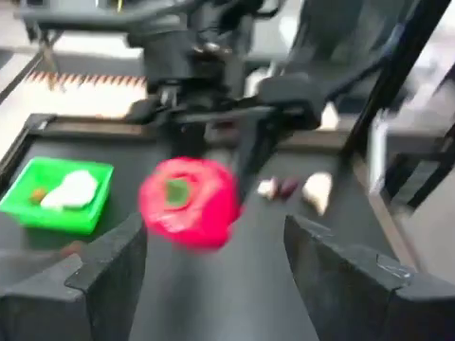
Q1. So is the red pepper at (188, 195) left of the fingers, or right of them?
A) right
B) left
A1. B

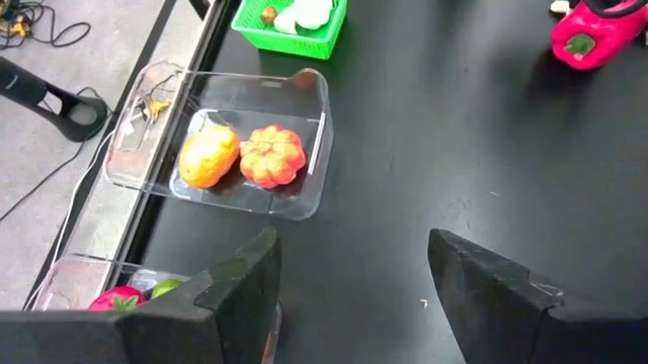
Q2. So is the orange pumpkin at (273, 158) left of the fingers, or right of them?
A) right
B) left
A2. B

